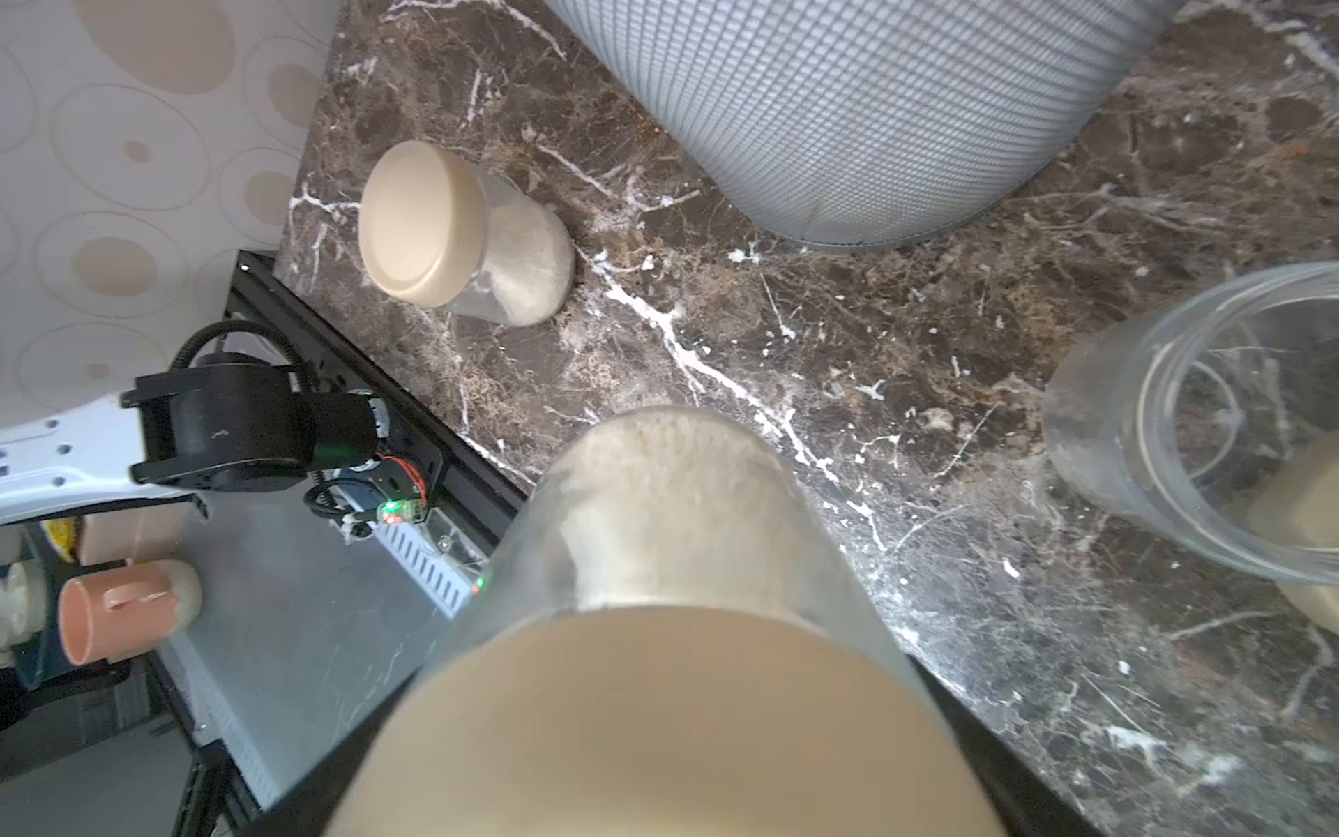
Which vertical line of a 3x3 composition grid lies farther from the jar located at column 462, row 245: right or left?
right

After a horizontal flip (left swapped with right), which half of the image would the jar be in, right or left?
right

